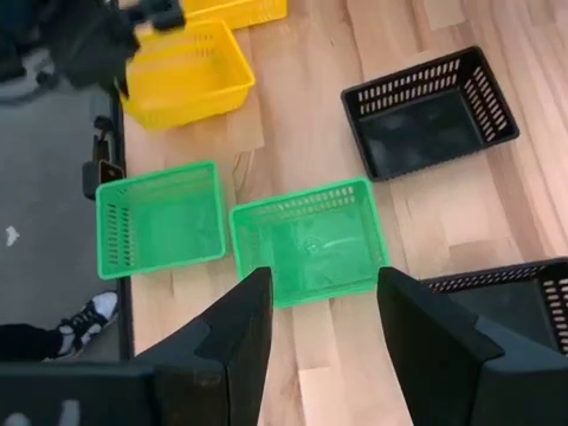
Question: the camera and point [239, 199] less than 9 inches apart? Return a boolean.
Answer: false

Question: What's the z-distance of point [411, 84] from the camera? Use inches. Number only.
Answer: 17.0

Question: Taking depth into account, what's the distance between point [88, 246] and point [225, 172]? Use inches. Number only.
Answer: 46.2

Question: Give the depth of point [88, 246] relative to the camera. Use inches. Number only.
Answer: 56.8

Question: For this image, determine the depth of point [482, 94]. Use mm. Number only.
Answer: 411

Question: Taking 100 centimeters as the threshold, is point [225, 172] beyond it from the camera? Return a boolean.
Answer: false

